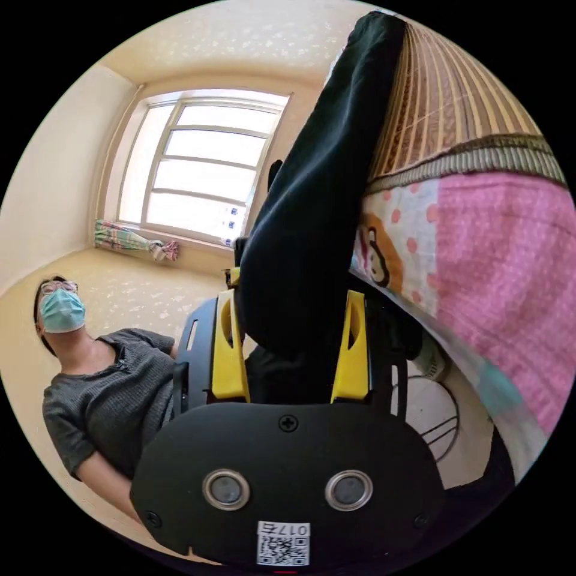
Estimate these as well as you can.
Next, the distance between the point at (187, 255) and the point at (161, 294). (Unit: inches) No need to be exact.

32 inches.

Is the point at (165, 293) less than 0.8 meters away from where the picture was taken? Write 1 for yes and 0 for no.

0

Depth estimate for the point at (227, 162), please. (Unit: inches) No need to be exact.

58 inches.

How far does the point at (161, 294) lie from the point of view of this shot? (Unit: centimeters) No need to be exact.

118 centimeters.

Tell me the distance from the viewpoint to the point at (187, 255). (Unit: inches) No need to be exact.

71 inches.

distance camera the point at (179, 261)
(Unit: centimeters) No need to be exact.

180 centimeters.

